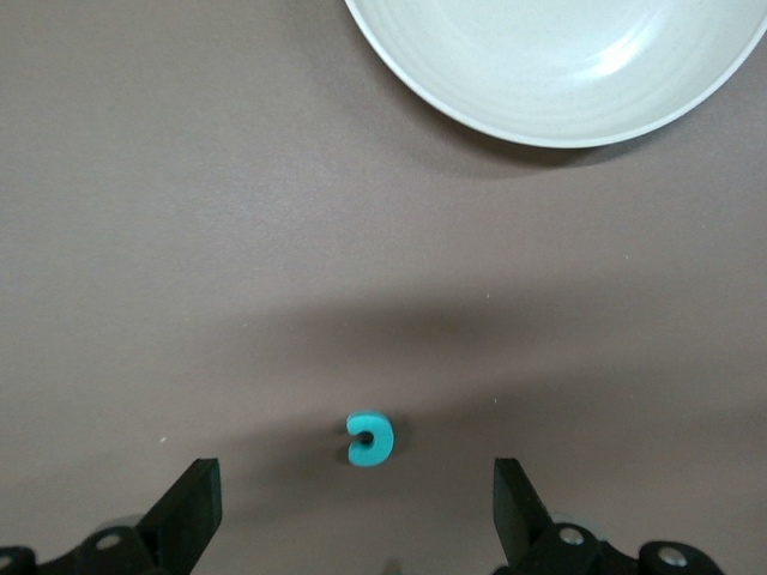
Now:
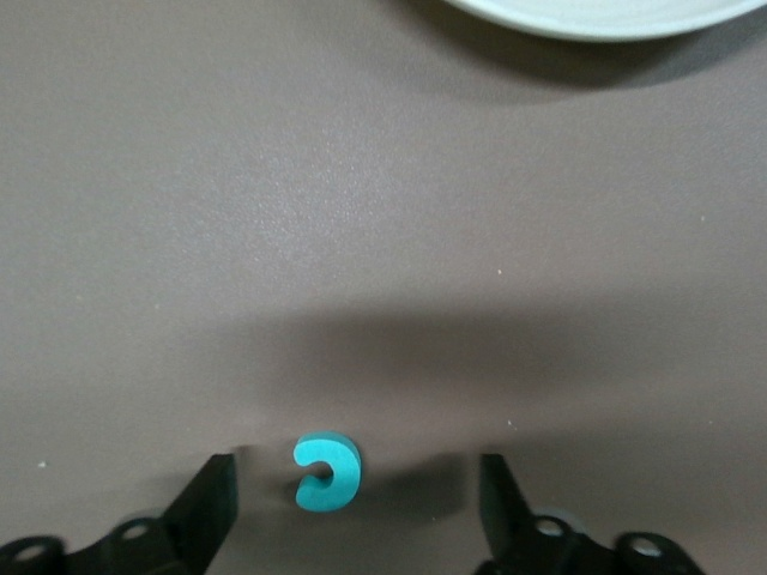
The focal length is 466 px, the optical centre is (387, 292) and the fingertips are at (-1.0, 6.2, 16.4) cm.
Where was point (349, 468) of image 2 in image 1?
[386, 434]
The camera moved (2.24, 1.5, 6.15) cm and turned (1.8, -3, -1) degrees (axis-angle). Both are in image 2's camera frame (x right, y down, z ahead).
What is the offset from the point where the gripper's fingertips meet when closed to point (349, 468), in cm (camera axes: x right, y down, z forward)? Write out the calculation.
Same point in image 1: (386, 434)
Lens distortion: small
Without the rotation = (386, 434) rotated by (-1.8, 3, 1) degrees = (408, 451)
Shift in x = 408 - 349 = 59 px
Pixels from centre = 408 - 387 = 21 px
Depth = (focal length * move right - pixels from centre * move ahead) / shift = (466 * 2.24 - 21 * 6.15) / 59 = (1043.84 - 129.15) / 59 = 914.69 / 59 = 15.5 cm
Right of the camera = (x - centre x) * depth / focal length = (349 - 387) * 15.5 / 466 = -1.3 cm
Down from the camera = (y - centre y) * depth / focal length = (468 - 292) * 15.5 / 466 = 5.9 cm
Offset = (right, down, depth) - fingertips = (-1.3, 5.9, 15.5) - (-1.0, 6.2, 16.4) = (-0.3, -0.3, -0.9) cm
Between the fingers? yes
